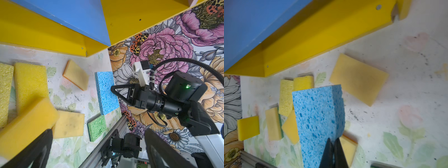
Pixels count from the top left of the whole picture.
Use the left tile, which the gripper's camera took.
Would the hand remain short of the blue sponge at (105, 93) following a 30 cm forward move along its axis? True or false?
False.
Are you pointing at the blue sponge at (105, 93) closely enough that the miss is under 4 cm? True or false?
False.
